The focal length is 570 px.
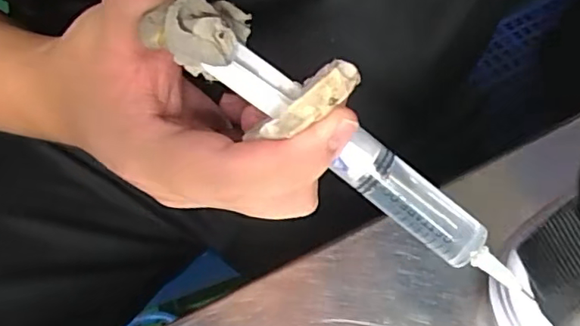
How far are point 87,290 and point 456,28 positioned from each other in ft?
0.890

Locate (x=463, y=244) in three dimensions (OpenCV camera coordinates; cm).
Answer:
(5.6, 2.6, 18.4)

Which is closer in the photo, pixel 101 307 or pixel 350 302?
pixel 350 302

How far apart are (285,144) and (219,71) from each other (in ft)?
0.123

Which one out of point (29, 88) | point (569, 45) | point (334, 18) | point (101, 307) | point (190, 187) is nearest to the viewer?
point (190, 187)

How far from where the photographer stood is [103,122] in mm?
196

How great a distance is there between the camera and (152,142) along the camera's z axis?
186 millimetres

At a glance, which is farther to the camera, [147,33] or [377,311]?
[377,311]

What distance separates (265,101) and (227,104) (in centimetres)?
6.2

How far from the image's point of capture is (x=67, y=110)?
208 mm

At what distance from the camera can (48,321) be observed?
0.334 m

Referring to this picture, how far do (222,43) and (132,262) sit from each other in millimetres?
245

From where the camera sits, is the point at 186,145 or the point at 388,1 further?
the point at 388,1

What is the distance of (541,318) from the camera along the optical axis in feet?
0.620

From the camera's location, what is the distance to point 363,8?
0.303 metres

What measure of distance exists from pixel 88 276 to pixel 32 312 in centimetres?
3.9

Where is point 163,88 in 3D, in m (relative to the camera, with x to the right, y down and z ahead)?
(-0.044, -0.026, 0.197)

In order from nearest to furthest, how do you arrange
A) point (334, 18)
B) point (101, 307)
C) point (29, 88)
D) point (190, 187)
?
point (190, 187) < point (29, 88) < point (334, 18) < point (101, 307)

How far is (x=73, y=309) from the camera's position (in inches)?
13.60

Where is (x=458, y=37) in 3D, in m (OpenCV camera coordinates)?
(0.095, -0.071, 0.322)

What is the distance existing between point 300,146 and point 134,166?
6.1 centimetres

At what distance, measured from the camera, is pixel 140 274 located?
0.376m

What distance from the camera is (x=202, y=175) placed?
6.86 inches
